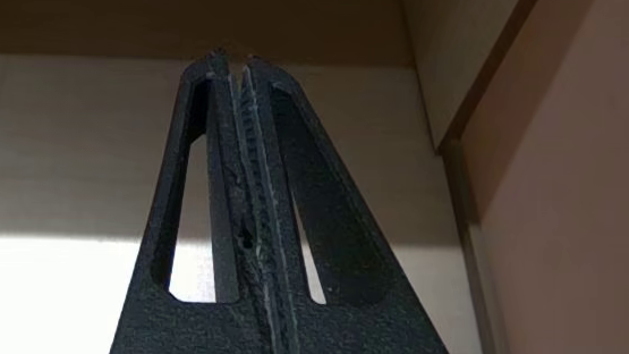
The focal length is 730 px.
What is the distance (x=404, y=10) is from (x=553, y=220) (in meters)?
0.461

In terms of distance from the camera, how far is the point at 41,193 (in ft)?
2.686

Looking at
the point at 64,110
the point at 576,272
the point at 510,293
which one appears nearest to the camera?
the point at 576,272

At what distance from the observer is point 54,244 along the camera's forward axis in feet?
2.593

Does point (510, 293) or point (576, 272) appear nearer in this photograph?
point (576, 272)

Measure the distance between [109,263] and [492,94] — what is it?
1.474 ft

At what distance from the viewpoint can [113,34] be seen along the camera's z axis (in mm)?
954

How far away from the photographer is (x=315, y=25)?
102.2cm

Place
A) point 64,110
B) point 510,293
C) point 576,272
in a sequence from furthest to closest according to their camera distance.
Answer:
point 64,110
point 510,293
point 576,272

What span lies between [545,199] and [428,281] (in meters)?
0.186

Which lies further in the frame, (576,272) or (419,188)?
(419,188)

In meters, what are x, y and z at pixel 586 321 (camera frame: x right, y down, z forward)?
(0.214, 0.114, 0.656)

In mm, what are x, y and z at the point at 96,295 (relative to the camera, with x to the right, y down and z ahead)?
(-233, 127, 773)

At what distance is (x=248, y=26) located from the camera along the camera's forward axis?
3.288 feet

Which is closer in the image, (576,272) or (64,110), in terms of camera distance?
(576,272)

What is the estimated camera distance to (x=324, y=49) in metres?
1.003

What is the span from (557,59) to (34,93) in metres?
0.597

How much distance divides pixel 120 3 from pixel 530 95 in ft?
1.820

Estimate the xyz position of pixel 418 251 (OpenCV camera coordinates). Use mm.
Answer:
(111, 81, 871)

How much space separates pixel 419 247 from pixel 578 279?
230 millimetres

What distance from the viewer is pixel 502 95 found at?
2.603 ft

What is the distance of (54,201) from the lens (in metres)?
0.817

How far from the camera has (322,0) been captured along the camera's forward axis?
1.048m
